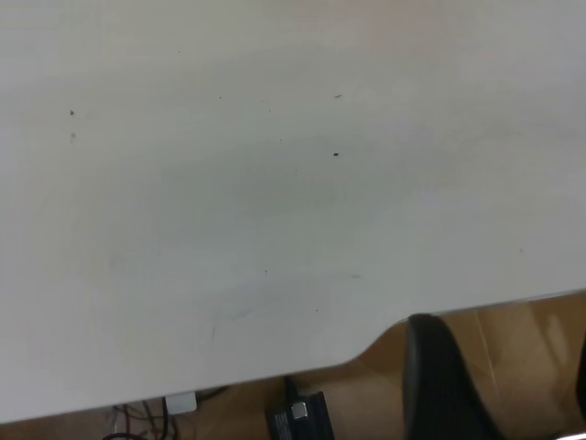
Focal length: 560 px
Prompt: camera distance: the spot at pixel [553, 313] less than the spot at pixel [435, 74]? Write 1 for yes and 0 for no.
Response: 0

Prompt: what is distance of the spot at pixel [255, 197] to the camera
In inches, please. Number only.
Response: 17.2

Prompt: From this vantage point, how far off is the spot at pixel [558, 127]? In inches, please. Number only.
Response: 17.8

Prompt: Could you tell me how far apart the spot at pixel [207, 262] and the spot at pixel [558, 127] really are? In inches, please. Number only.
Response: 11.7

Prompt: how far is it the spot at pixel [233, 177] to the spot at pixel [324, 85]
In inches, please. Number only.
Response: 4.3

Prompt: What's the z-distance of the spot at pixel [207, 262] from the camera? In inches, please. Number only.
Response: 16.6

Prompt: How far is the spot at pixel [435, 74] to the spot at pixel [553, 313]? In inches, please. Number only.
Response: 41.0

